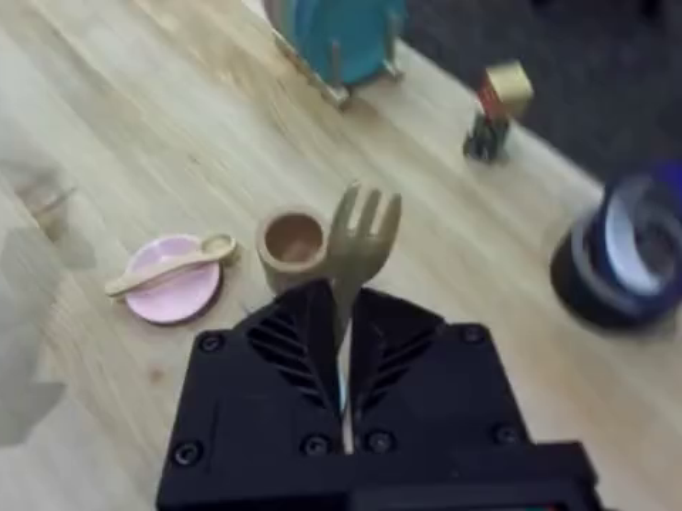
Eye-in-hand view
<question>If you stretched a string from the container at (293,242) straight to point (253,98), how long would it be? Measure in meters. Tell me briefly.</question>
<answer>The distance separating the container at (293,242) and point (253,98) is roughly 0.198 meters.</answer>
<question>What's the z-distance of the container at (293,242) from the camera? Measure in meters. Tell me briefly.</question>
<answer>The container at (293,242) appears at a camera distance of 0.418 meters.</answer>
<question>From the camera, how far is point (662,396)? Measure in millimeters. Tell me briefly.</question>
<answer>Point (662,396) lies at roughly 395 millimeters from the camera.</answer>
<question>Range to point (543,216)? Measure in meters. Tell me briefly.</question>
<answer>In camera coordinates, point (543,216) has a depth of 0.467 meters.</answer>
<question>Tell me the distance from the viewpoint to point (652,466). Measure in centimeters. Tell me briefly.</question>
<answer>The z-distance from the camera to point (652,466) is 37.3 centimeters.</answer>
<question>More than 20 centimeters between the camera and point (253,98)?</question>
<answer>Yes</answer>
